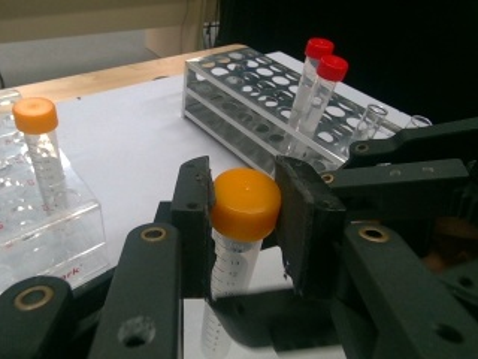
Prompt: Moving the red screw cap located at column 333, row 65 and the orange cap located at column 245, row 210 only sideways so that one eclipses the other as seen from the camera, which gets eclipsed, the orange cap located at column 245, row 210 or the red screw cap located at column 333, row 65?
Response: the red screw cap

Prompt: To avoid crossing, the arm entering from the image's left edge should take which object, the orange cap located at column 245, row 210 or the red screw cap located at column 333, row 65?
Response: the orange cap

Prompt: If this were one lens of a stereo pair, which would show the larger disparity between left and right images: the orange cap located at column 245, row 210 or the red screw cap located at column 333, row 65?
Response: the orange cap

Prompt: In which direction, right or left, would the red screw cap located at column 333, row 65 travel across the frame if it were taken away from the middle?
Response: right

